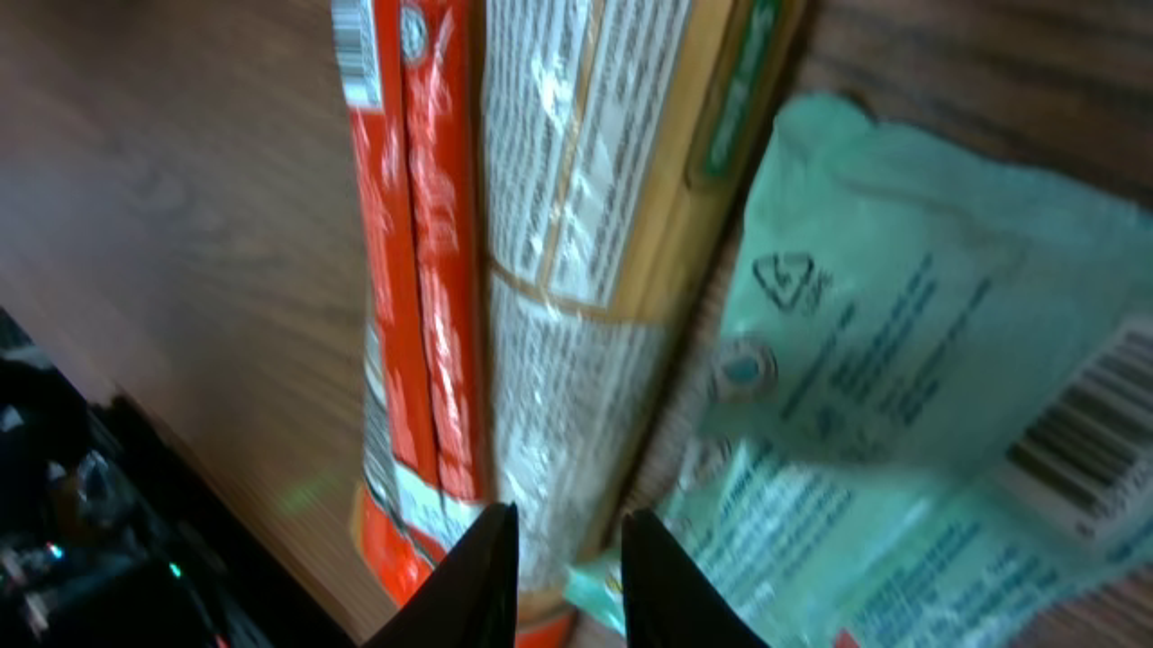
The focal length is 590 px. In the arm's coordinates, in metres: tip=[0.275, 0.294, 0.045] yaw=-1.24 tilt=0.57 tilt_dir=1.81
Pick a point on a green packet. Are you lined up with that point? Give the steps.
Green packet: pixel (910, 497)
Spot straight below the gripper: (696, 399)
Offset right in the picture ≈ 0.045 m
Offset up in the picture ≈ 0.009 m (measured in the arm's xy plane; from this camera angle, the point appears below the landing spot)
Picture right, in the arm's axes = (cos(yaw), sin(yaw)) = (cos(-1.24), sin(-1.24)) = (0.325, -0.946)
Picture up, in the arm's axes = (-sin(yaw), cos(yaw)) = (0.946, 0.325)
Move = offset right × picture right + offset up × picture up = 0.045 × (0.325, -0.946) + 0.009 × (0.946, 0.325) = (0.023, -0.040) m
New position = tip + move = (0.275, 0.294) + (0.023, -0.040) = (0.298, 0.254) m
Length of the move = √(0.023² + (-0.040)²) = 0.046 m
Lined up (within 0.02 m)? 0.046 ≥ 0.02, so no
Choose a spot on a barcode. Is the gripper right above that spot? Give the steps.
Barcode: pixel (1078, 470)
Spot straight below the gripper: (696, 399)
Offset right in the picture ≈ 0.063 m
Offset up in the picture ≈ 0.018 m (measured in the arm's xy plane; from this camera angle, the point appears below the landing spot)
Picture right, in the arm's axes = (cos(yaw), sin(yaw)) = (cos(-1.24), sin(-1.24)) = (0.325, -0.946)
Picture up, in the arm's axes = (-sin(yaw), cos(yaw)) = (0.946, 0.325)
Move = offset right × picture right + offset up × picture up = 0.063 × (0.325, -0.946) + 0.018 × (0.946, 0.325) = (0.038, -0.054) m
New position = tip + move = (0.275, 0.294) + (0.038, -0.054) = (0.313, 0.240) m
Length of the move = √(0.038² + (-0.054)²) = 0.066 m
Lined up (within 0.02 m)? 0.066 ≥ 0.02, so no
